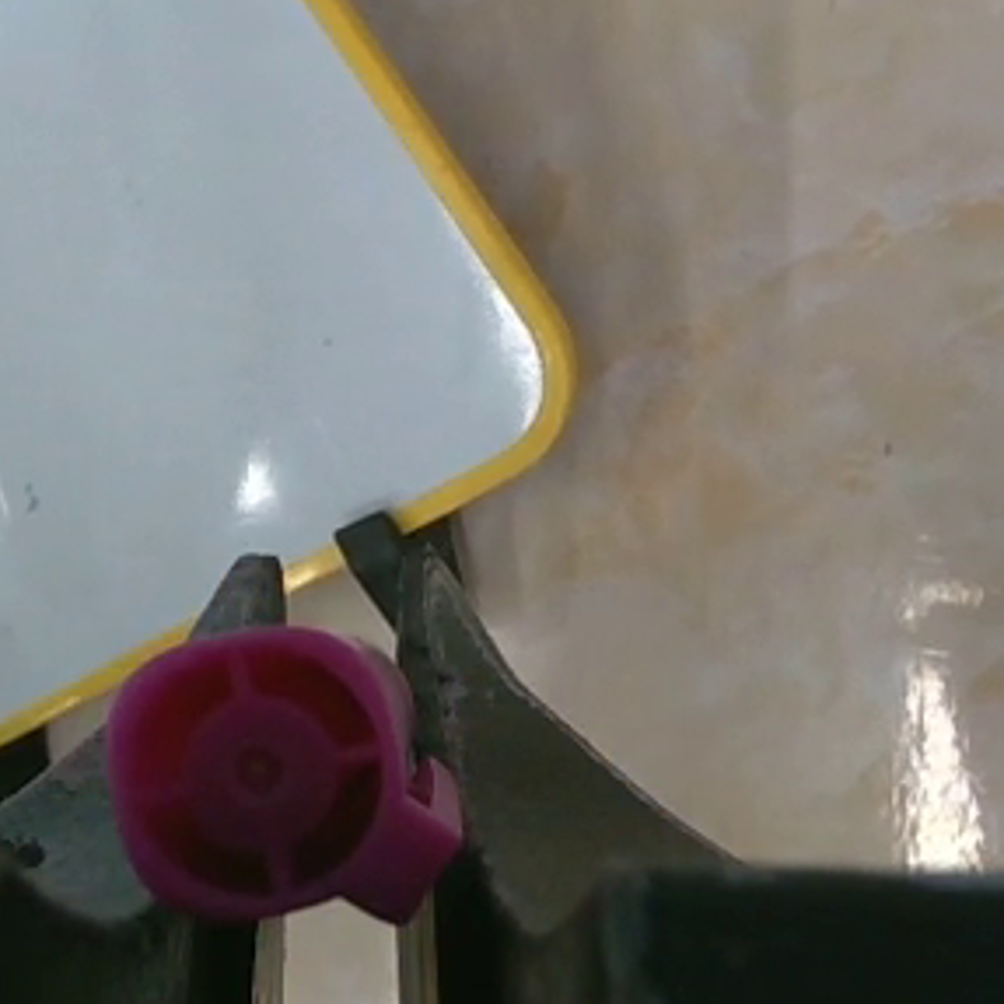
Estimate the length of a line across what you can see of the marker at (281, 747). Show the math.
Actual size ≈ 1.5 cm
Edges: (281, 624), (281, 914)
Apparent size = 914 − 624 = 290 px
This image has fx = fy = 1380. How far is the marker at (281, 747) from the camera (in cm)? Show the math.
Distance from the camera = focal length × actual size / apparent size = 1380 × 1.5 / 290 = 7.1 cm
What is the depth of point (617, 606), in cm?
30.4
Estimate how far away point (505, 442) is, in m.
0.299
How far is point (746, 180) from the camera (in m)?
0.302
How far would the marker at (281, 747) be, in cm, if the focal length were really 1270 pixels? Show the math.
Distance from the camera = focal length × actual size / apparent size = 1270 × 1.5 / 290 = 6.6 cm
